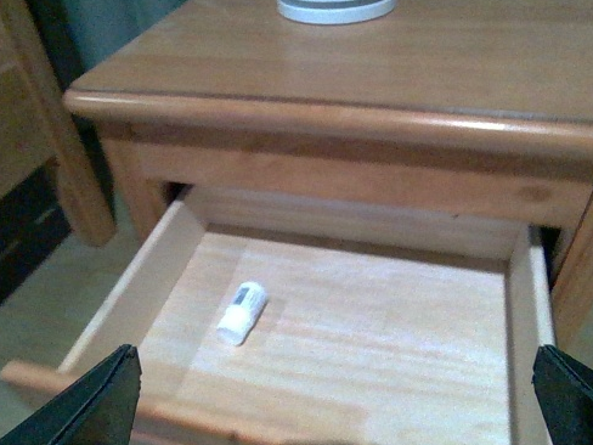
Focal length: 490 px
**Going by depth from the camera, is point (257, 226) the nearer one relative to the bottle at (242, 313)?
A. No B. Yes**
A.

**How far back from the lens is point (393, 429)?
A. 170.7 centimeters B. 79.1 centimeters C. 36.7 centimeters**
C.

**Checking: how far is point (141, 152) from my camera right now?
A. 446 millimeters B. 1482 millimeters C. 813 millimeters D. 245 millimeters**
A.

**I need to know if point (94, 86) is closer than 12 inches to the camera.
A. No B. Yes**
A.

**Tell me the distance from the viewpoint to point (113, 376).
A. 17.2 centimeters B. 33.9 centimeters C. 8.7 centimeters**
C.

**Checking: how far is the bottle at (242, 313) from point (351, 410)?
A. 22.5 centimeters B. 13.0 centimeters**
B.

